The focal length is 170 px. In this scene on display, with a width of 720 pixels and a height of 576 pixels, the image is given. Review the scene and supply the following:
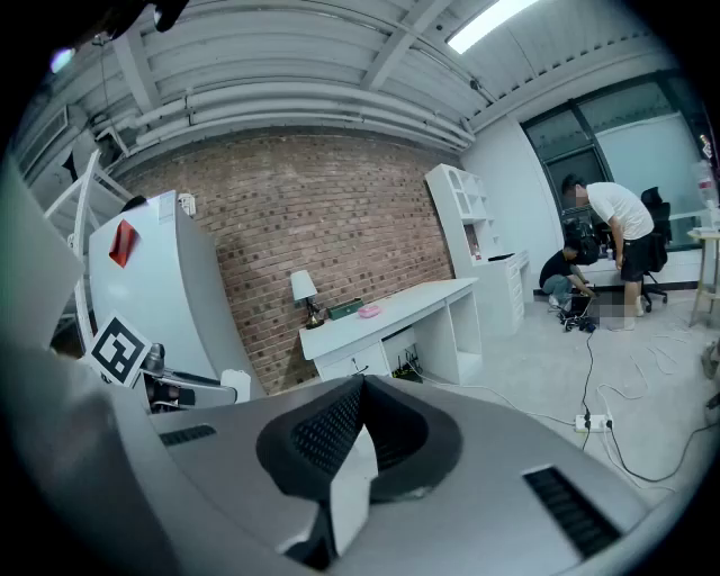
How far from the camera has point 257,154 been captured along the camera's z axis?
1103 millimetres

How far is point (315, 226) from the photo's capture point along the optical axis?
4.324 feet

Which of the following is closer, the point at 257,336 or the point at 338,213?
the point at 257,336

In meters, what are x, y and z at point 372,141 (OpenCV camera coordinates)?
(0.130, -1.733, 1.635)

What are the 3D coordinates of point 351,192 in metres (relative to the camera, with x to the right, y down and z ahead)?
(-0.098, -0.894, 1.476)

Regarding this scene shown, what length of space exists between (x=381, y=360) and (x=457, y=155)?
3.731 m

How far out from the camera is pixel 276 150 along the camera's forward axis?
1.176m

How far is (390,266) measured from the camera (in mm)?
1615

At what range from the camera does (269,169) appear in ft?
3.792

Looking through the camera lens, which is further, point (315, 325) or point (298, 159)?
point (298, 159)

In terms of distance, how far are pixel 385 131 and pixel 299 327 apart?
8.120 feet

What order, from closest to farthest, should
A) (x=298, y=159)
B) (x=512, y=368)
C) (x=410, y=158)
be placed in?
(x=512, y=368), (x=298, y=159), (x=410, y=158)

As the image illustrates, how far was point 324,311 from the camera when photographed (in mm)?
1317

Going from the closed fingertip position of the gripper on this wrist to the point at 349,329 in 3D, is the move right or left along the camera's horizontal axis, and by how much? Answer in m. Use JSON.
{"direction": "left", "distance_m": 0.061}

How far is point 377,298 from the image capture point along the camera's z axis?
153.1cm

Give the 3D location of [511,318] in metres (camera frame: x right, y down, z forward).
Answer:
(1.577, 0.330, 1.437)

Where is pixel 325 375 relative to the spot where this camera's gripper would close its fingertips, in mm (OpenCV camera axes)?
(-163, 357, 628)

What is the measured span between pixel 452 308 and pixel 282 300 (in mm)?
1422

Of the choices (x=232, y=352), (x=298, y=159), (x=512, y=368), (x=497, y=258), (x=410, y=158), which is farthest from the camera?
(x=410, y=158)

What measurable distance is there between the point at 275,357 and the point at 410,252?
1.576 meters

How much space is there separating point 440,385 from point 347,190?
1.905 metres

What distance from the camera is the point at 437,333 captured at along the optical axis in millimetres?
1221

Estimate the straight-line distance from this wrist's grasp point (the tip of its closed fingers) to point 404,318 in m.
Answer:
0.857

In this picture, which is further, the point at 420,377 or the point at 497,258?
the point at 497,258

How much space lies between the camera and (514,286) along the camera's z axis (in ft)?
4.805

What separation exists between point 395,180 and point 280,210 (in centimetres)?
130.1

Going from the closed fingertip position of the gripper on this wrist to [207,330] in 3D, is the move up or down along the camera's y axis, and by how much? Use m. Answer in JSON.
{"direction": "down", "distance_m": 0.123}
